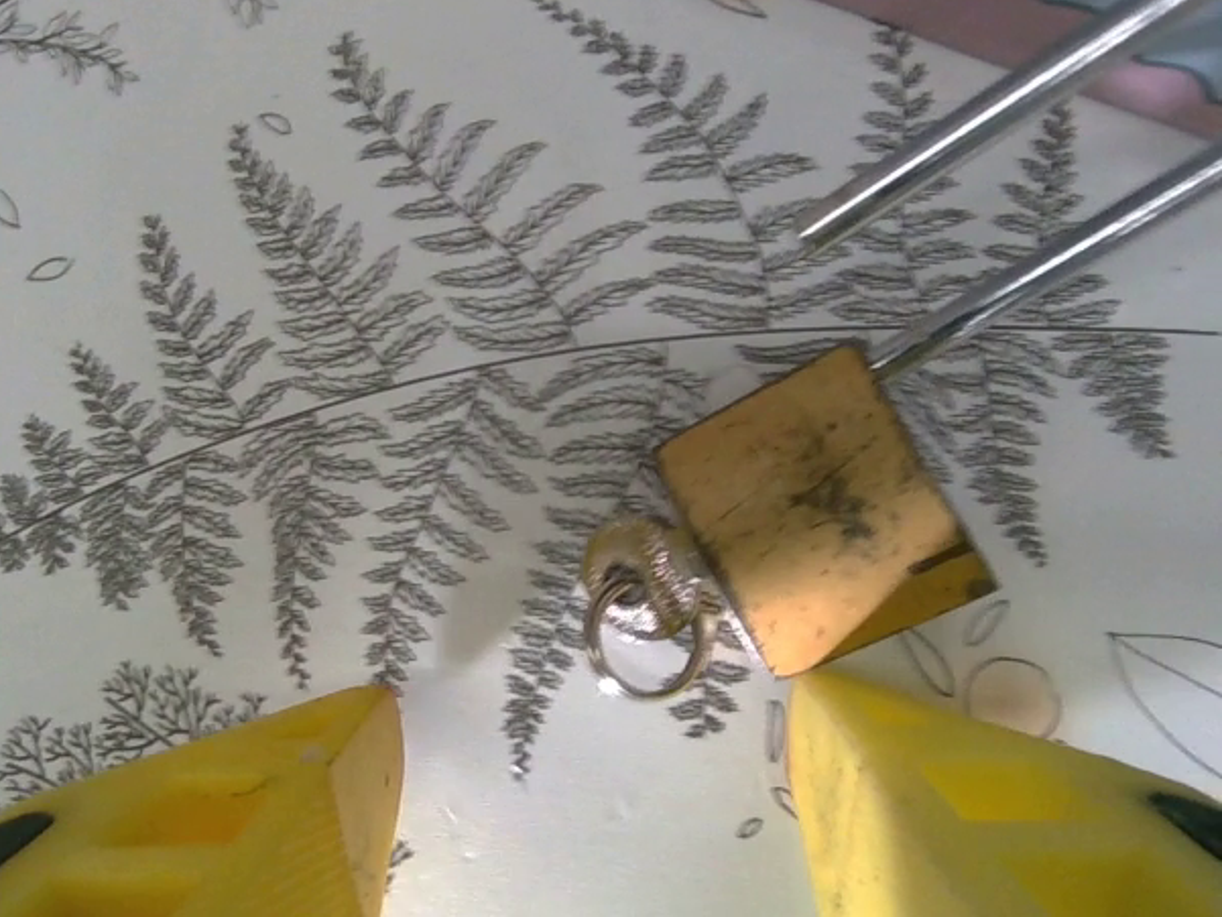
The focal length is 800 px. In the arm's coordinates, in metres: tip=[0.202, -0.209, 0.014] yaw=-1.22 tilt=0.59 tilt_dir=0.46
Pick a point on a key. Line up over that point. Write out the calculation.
Key: pixel (657, 578)
Going straight down, the gripper lands at: (595, 713)
Error right in the picture: about 0.008 m
Error up in the picture: about 0.016 m
Picture right, in the arm's axes = (cos(yaw), sin(yaw)) = (cos(-1.22), sin(-1.22)) = (0.344, -0.939)
Picture up, in the arm's axes = (-sin(yaw), cos(yaw)) = (0.939, 0.344)
Move = error right * picture right + error up * picture up = 0.008 * (0.344, -0.939) + 0.016 * (0.939, 0.344) = (0.018, -0.002) m
Goal = tip + move = (0.202, -0.209) + (0.018, -0.002) = (0.220, -0.211) m
Length of the move = sqrt(0.018^2 + (-0.002)^2) = 0.018 m
Lined up to begin with (within 0.02 m)? 0.018 < 0.02, so yes
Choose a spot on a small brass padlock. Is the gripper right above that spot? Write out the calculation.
Small brass padlock: pixel (816, 501)
Going straight down, the gripper lands at: (595, 713)
Error right in the picture: about 0.026 m
Error up in the picture: about 0.025 m
Picture right, in the arm's axes = (cos(yaw), sin(yaw)) = (cos(-1.22), sin(-1.22)) = (0.344, -0.939)
Picture up, in the arm's axes = (-sin(yaw), cos(yaw)) = (0.939, 0.344)
Move = error right * picture right + error up * picture up = 0.026 * (0.344, -0.939) + 0.025 * (0.939, 0.344) = (0.032, -0.016) m
Goal = tip + move = (0.202, -0.209) + (0.032, -0.016) = (0.234, -0.225) m
Length of the move = sqrt(0.032^2 + (-0.016)^2) = 0.036 m
Lined up (within 0.02 m)? 0.036 >= 0.02, so no
